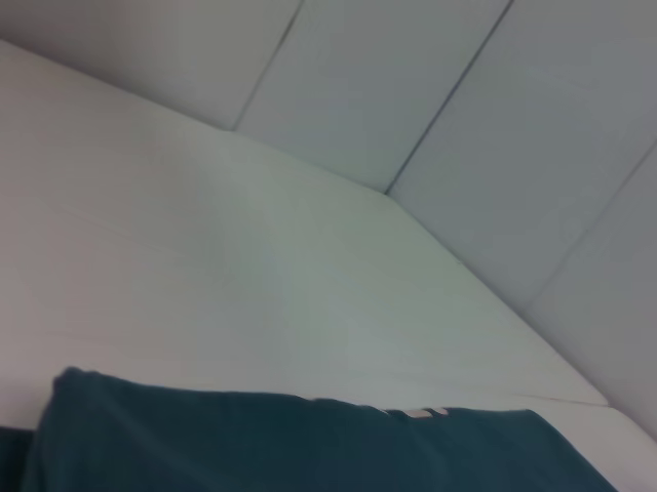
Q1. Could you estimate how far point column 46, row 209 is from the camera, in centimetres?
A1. 48.9 cm

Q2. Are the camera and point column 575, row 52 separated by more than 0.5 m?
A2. yes

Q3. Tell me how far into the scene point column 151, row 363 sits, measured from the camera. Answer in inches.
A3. 15.4 in

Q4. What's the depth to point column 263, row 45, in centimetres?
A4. 96.9 cm

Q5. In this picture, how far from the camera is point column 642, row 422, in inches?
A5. 34.3 in

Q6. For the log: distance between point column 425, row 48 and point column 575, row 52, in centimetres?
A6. 25.0 cm

